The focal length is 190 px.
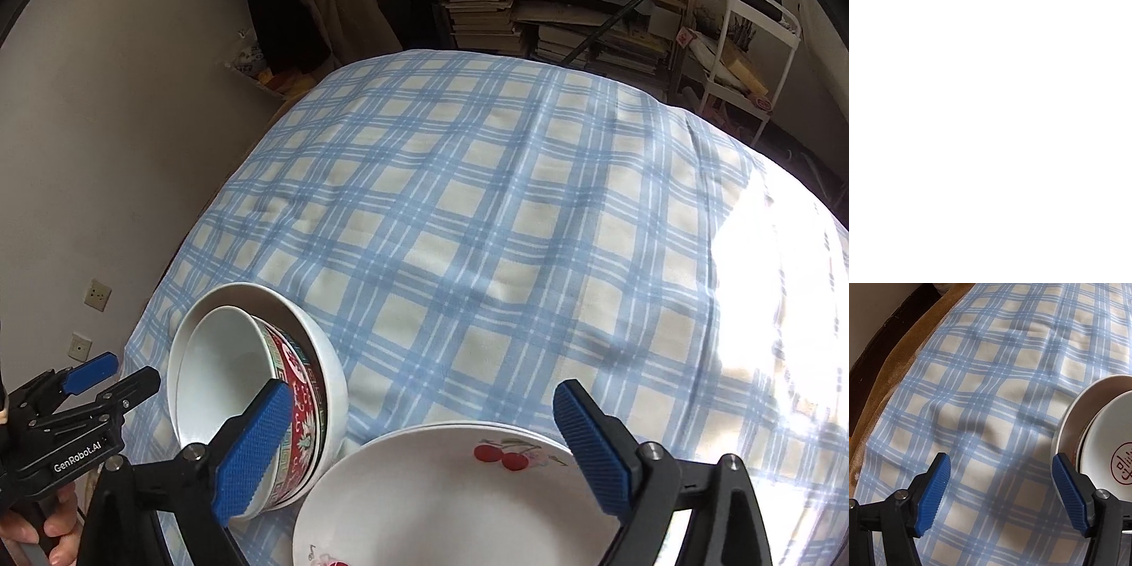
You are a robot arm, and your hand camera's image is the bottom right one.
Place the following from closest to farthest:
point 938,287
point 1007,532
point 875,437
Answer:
1. point 1007,532
2. point 875,437
3. point 938,287

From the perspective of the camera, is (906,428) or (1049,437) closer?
(1049,437)

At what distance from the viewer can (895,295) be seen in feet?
2.434

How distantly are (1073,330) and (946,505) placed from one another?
0.263 meters

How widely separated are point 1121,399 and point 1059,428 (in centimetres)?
5.3

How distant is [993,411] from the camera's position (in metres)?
0.201

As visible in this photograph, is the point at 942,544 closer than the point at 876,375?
Yes

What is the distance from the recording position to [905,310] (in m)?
0.843

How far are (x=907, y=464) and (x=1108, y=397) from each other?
22.2 centimetres

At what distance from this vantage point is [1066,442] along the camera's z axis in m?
0.132

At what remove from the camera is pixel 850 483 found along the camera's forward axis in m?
0.219

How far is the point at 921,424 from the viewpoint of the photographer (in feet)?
0.730

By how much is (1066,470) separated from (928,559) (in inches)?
7.32

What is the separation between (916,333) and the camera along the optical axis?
1.177 feet

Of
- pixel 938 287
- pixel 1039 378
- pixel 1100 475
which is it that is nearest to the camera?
pixel 1100 475

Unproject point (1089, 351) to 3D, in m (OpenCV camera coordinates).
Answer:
(0.122, -0.088, 0.203)

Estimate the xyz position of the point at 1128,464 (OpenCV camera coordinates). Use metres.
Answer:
(0.109, 0.035, 0.123)

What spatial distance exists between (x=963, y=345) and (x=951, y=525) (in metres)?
0.224

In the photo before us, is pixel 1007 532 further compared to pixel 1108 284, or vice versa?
pixel 1108 284

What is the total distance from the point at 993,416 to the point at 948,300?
0.319 metres

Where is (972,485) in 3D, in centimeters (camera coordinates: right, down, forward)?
(-1.9, 6.1, 18.5)

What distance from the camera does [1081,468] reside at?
115 millimetres

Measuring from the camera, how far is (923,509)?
0.071m
